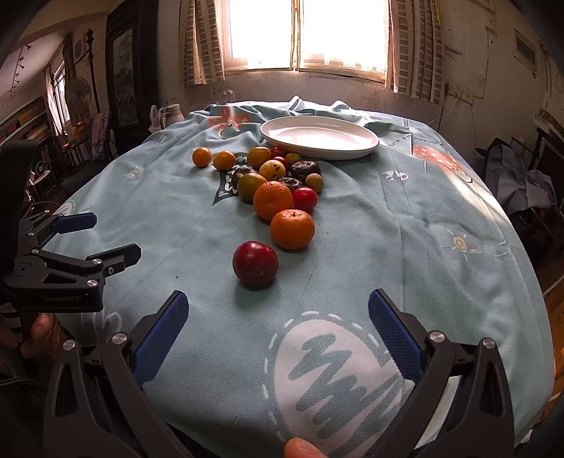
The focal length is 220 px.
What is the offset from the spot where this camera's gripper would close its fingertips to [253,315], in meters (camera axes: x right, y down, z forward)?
(-0.021, 0.030, 0.031)

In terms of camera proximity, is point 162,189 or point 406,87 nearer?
point 162,189

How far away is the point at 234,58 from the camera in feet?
3.55

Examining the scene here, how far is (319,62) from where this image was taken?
0.96 metres

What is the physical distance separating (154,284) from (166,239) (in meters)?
0.07

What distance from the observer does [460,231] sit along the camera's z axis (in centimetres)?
21.8

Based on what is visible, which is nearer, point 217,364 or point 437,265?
point 217,364

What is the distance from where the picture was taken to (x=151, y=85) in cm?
119.3

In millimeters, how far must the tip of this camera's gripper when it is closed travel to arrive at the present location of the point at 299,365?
54

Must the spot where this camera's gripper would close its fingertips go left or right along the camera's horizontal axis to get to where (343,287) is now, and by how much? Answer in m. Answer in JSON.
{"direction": "right", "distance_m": 0.055}

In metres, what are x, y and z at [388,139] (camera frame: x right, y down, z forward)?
(0.283, -0.234, 0.475)

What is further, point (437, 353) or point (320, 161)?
point (320, 161)

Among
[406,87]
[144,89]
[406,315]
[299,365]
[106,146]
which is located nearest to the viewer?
[406,315]

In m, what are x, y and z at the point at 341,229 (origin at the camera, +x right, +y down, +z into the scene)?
(0.069, -0.001, 0.236)

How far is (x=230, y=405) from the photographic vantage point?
99 mm

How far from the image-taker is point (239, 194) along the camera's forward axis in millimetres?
283

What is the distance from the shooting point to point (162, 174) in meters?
0.36

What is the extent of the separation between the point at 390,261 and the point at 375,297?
102 mm

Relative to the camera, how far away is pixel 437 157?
39.3 centimetres

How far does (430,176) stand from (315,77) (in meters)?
1.06

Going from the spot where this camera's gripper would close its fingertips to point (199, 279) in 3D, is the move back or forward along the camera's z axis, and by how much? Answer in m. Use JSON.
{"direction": "forward", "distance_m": 0.063}

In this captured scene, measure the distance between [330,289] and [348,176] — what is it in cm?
19.1

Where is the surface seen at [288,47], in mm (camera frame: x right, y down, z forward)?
(55, -1055, 921)

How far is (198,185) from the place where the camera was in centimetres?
32.2

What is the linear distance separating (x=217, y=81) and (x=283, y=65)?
43.3cm

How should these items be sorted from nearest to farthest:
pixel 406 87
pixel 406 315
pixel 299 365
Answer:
pixel 406 315
pixel 299 365
pixel 406 87

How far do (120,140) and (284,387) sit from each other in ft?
7.24
